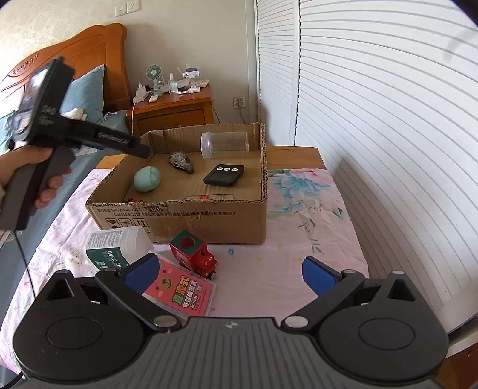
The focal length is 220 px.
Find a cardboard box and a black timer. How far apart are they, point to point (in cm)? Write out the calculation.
Cardboard box: at (171, 208), depth: about 25.8 cm
Black timer: at (223, 174), depth: about 37.2 cm
Offset across the image: about 7.9 cm
Depth offset = 37.2 - 25.8 = 11.4 cm
Straight-line distance = sqrt(offset across the image^2 + depth offset^2) = sqrt(7.9^2 + 11.4^2) = 13.9 cm
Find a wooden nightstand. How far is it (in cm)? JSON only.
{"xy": [173, 109], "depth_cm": 108.3}
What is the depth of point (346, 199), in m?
0.524
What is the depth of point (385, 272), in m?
0.374
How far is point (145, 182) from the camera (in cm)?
36.3
